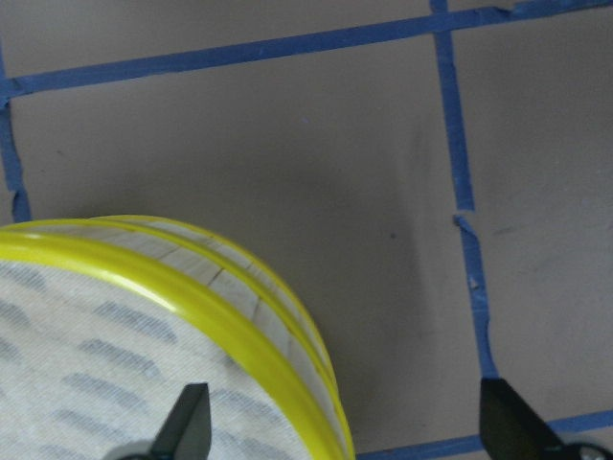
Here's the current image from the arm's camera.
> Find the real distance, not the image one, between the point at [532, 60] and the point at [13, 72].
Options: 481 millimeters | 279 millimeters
279 millimeters
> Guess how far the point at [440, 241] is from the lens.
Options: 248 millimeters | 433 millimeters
248 millimeters
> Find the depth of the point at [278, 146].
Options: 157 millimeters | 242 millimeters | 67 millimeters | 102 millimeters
242 millimeters
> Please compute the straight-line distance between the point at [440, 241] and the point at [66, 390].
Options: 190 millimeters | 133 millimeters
190 millimeters
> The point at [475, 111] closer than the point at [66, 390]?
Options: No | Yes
No
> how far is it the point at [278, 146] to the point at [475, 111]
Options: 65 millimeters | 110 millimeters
110 millimeters
